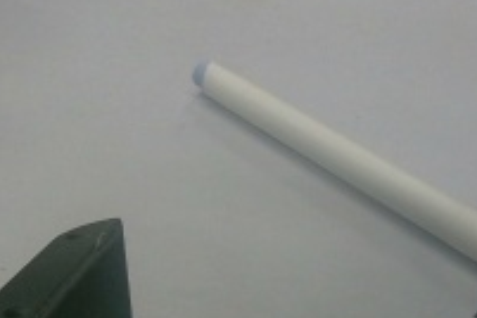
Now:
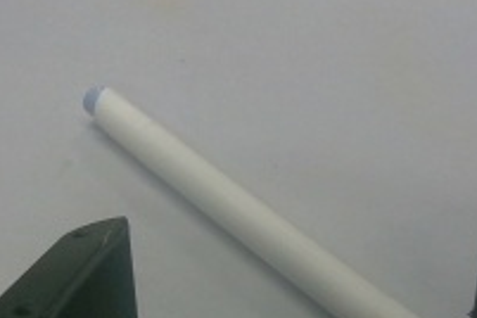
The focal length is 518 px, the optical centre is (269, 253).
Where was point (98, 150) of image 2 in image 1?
[207, 114]
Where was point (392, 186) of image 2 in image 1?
[465, 129]
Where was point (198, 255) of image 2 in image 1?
[299, 190]
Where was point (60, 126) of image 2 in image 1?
[173, 98]
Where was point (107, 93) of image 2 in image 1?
[213, 66]
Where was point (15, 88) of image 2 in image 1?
[132, 71]
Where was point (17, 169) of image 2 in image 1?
[142, 132]
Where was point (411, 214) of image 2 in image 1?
out of view
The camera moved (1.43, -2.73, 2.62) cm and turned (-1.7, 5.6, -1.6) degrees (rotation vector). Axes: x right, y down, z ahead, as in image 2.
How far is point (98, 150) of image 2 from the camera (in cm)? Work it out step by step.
Same point in image 1: (207, 114)
Lens distortion: small
Without the rotation = (207, 114) rotated by (1.7, -5.6, 1.6) degrees = (158, 92)
Disparity in x = 158 - 98 = 60 px
Pixels from centre = 158 - 269 = -111 px
Depth = (focal length * move right - pixels from centre * move ahead) / disparity = (518 * 1.43 - (-111) * 2.62) / 60 = (740.74 - (-290.82)) / 60 = 1031.56 / 60 = 17.2 cm
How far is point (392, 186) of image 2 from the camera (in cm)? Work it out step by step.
Same point in image 1: (465, 129)
Lens distortion: small
Without the rotation = (465, 129) rotated by (1.7, -5.6, 1.6) degrees = (414, 122)
Disparity in y = 122 - 186 = -64 px
Pixels from centre = 122 - 253 = -131 px
Depth = (focal length * move down - pixels from centre * move ahead) / disparity = (518 * (-2.73) - (-131) * 2.62) / (-64) = (-1414.14 - (-343.22)) / (-64) = -1070.92 / (-64) = 16.7 cm
